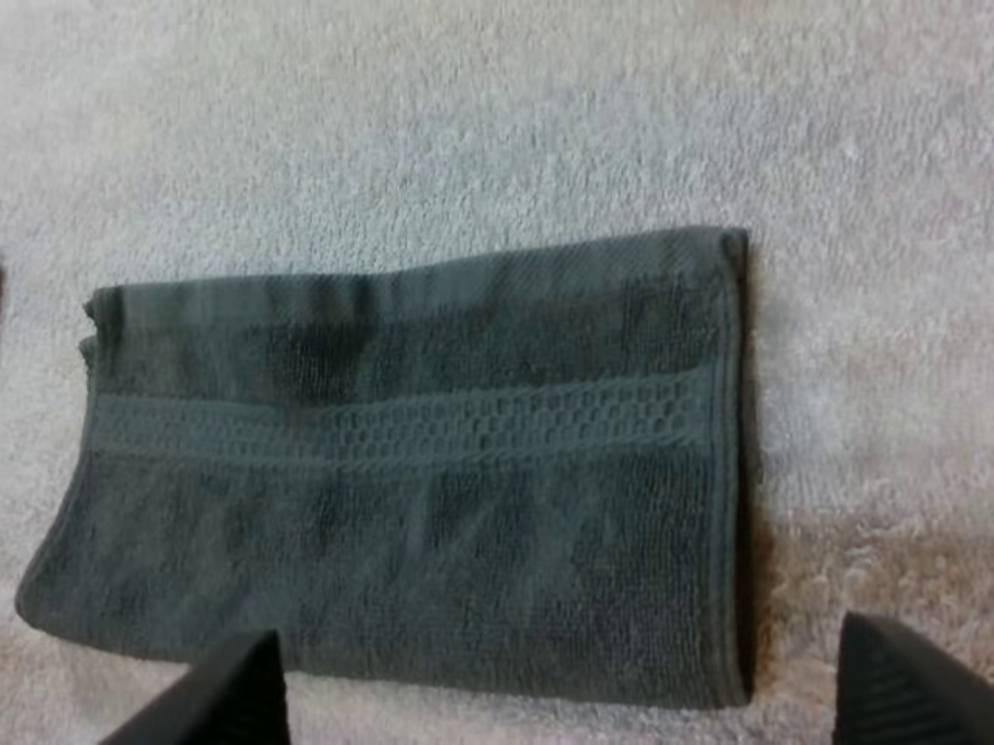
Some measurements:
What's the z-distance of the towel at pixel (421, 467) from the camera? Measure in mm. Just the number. 337
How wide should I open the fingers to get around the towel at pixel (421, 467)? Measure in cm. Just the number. 14.9
